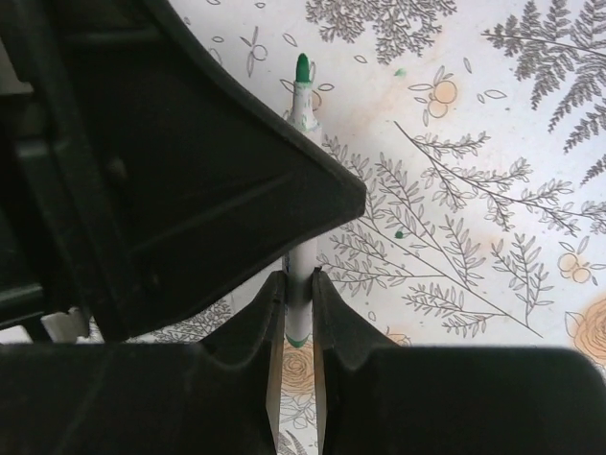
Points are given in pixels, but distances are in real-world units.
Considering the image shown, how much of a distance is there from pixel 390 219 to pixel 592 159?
9.5 centimetres

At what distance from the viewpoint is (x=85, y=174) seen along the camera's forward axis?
0.067 meters

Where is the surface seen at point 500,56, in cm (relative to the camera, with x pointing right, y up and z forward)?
(8.6, 7.4, 16.3)

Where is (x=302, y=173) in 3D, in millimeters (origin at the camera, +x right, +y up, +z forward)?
(0, 15, 108)

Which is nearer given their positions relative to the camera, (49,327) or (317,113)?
(49,327)

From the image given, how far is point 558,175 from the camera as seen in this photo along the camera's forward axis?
174mm

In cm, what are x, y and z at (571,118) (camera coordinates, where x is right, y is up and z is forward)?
(12.0, 4.9, 16.7)

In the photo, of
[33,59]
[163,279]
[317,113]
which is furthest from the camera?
[317,113]

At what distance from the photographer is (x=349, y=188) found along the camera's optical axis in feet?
0.396

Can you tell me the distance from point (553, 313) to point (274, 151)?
18.0 centimetres

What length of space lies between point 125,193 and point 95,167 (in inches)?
0.68

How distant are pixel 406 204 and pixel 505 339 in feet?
0.307

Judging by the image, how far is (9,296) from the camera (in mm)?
73

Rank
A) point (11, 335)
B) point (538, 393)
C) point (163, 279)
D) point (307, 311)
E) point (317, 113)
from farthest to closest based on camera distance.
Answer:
point (11, 335)
point (317, 113)
point (307, 311)
point (163, 279)
point (538, 393)

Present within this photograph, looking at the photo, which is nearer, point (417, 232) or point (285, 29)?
point (285, 29)

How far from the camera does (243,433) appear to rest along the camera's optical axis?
6.1 cm

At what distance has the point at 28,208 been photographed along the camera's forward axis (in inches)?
2.72

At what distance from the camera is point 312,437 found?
0.232 meters

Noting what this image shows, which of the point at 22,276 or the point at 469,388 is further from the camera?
the point at 22,276

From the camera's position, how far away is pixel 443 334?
204 millimetres

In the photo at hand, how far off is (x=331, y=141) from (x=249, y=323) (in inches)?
4.46

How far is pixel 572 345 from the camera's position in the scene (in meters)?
0.198
